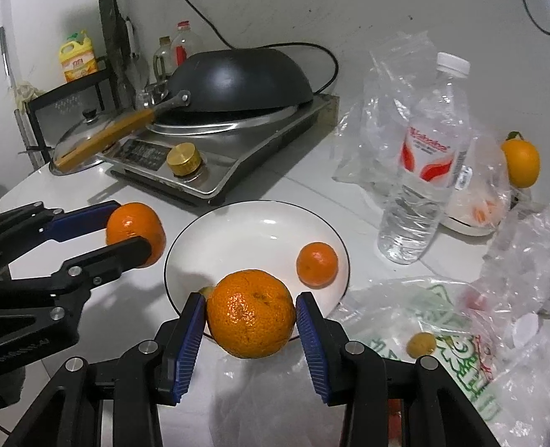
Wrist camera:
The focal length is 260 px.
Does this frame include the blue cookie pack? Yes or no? no
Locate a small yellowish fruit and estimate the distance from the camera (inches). column 422, row 344, 7 in
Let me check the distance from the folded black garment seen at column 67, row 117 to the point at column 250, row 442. not found
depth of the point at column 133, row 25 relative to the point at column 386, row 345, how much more 18 in
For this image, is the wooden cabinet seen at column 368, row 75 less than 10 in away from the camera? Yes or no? not in this picture
